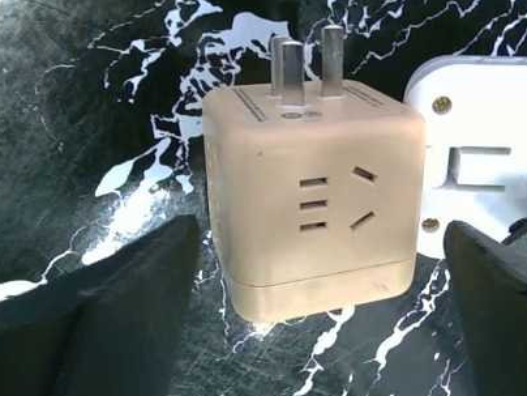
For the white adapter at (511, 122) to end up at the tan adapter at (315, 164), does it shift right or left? Left.
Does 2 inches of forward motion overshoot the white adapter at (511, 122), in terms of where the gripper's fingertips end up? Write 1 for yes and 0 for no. 1
